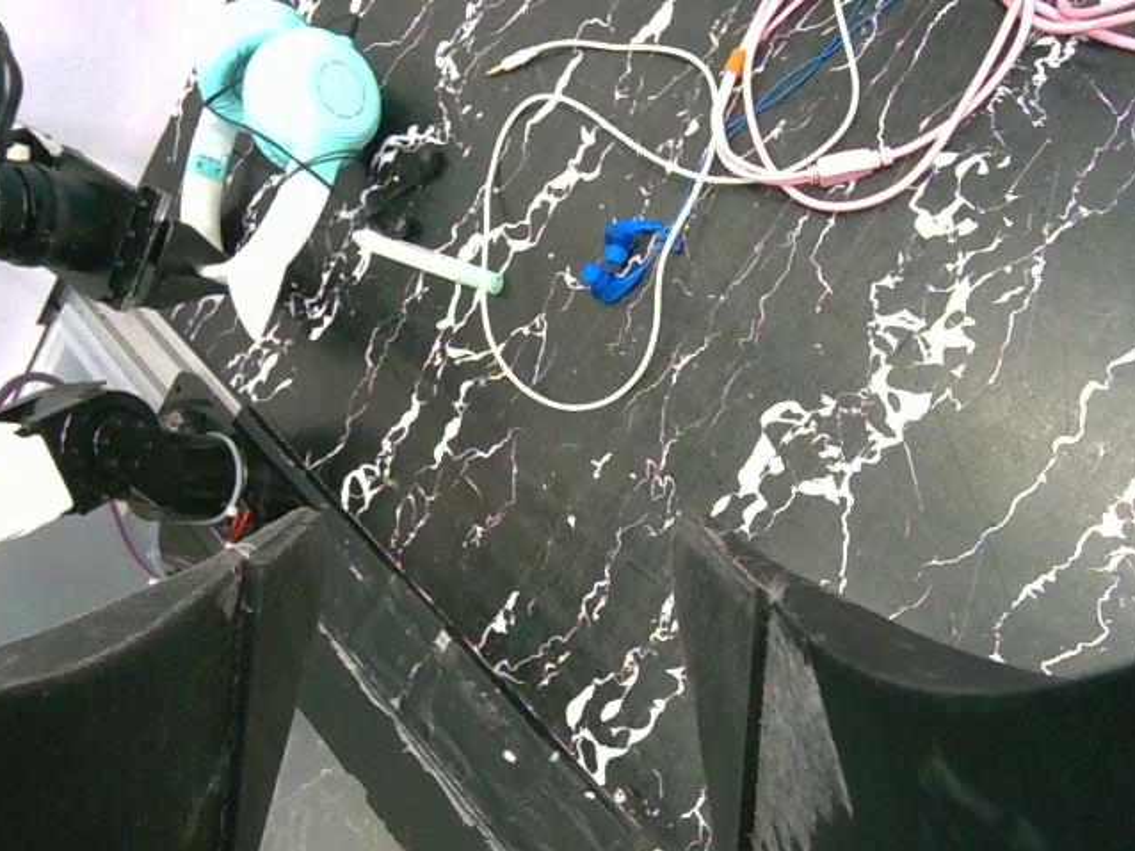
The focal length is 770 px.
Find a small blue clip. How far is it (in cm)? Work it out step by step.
Location: (603, 276)
Endpoints: (597, 297), (646, 219)
Size in pixels = √((646 − 597)² + (297 − 219)²) = 92 px
Physical size ≈ 4.9 cm
Depth = focal length × physical size ÷ size in pixels = 770 × 4.9 ÷ 92 = 41.0 cm
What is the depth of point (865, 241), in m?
0.36
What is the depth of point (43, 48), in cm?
58.7
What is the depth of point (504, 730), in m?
0.43
